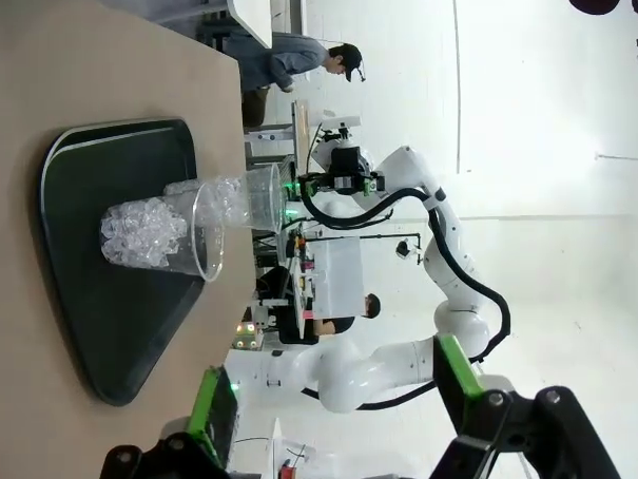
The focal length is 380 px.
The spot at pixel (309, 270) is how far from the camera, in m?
2.845 m
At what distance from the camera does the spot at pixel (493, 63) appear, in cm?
322.8 cm
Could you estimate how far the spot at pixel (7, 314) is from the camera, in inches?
7.8 in
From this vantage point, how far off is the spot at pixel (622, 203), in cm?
350.2 cm
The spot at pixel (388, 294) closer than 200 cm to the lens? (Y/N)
N
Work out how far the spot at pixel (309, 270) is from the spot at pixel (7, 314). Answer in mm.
2657 mm
